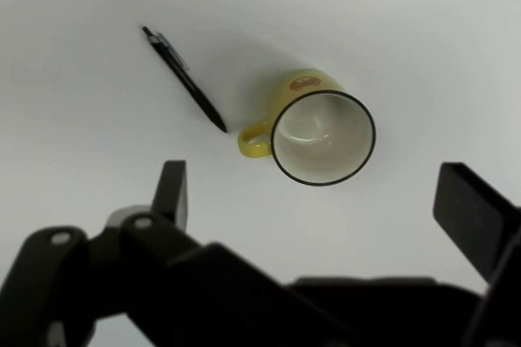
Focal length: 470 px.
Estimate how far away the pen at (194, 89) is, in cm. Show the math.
Real span ≈ 14.1 cm
Edge pixels: (146, 26), (227, 131)
Span in pixels = √((227 - 146)² + (131 - 26)²) = 133 px
Distance from the camera = focal length × real span / span in pixels = 470 × 14.1 / 133 = 49.8 cm
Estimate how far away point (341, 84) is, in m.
0.499
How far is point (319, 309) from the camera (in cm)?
7.8
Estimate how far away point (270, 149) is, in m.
0.428
